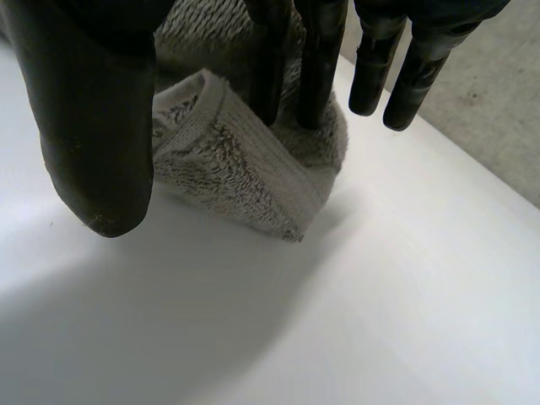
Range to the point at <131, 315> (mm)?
Maybe 186 millimetres.
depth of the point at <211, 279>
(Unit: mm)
Estimated at 218 millimetres.
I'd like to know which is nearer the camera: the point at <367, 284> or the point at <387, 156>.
The point at <367, 284> is closer.
